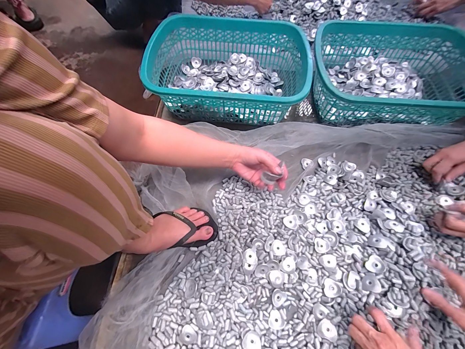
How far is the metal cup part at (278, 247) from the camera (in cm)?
47.9
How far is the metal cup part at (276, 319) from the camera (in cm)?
43.2
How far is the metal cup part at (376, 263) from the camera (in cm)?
44.1
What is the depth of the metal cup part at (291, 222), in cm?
50.3
